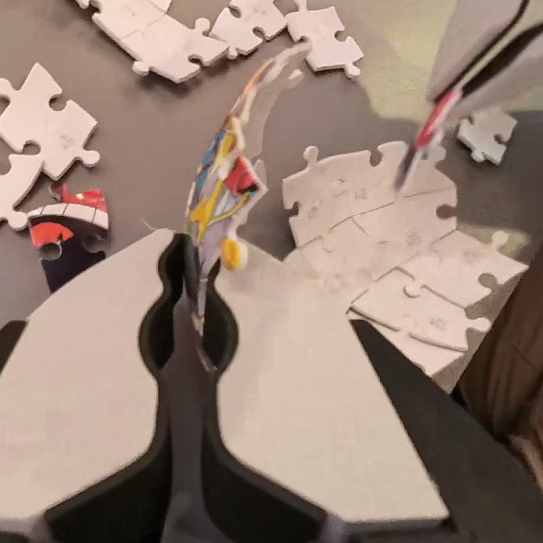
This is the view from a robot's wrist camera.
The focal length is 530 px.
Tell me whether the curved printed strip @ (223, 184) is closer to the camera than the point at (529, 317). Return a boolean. true
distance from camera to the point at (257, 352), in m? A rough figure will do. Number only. 0.09
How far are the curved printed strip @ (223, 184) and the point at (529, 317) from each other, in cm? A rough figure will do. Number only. 30
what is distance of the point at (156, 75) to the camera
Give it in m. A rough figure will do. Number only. 0.19
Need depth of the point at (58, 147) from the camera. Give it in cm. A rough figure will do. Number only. 16
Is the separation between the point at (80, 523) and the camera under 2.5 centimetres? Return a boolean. false
